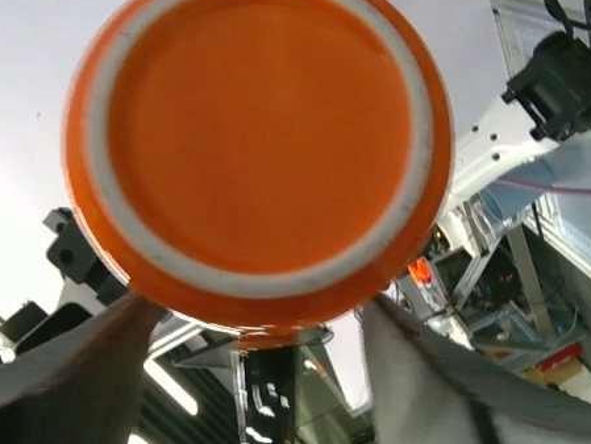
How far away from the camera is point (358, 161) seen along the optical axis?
0.365 ft

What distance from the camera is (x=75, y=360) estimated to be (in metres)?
0.09

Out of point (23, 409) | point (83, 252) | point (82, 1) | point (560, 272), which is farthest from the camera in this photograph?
point (560, 272)

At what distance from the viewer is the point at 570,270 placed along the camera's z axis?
3149 millimetres

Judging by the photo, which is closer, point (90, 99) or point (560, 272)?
point (90, 99)

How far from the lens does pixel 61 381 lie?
7.6 cm

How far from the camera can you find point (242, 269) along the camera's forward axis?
10.4cm

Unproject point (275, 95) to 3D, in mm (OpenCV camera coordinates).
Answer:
(-4, -28, 114)

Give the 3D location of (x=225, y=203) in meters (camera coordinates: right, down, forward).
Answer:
(-0.015, -0.004, 0.108)

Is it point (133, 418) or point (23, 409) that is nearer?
point (23, 409)

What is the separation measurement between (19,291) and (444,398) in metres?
0.90

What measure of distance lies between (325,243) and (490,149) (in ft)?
1.47

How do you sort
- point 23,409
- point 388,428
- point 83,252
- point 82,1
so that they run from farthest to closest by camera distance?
point 82,1
point 83,252
point 388,428
point 23,409

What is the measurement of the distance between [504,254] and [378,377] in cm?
333.5

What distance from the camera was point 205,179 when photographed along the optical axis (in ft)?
0.36

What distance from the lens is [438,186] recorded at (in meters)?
0.11

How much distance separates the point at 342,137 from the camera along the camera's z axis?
0.369ft

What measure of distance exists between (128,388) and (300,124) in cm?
6.7

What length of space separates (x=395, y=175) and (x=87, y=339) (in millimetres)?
70

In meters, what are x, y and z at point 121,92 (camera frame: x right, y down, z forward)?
(-0.037, -0.028, 0.108)

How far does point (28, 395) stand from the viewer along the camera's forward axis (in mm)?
68
